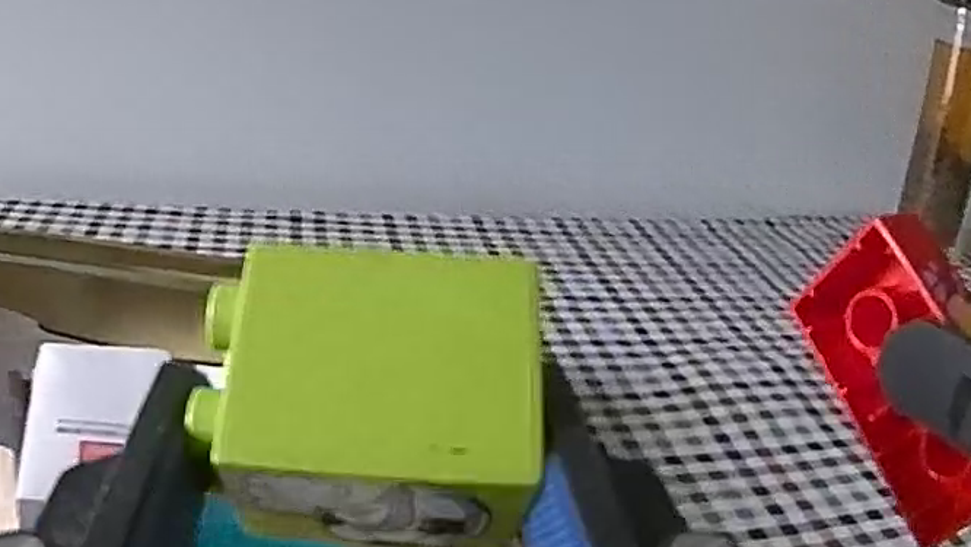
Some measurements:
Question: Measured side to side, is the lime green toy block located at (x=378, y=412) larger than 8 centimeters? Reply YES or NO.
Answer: NO

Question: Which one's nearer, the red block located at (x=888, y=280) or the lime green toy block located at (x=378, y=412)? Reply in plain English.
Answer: The lime green toy block.

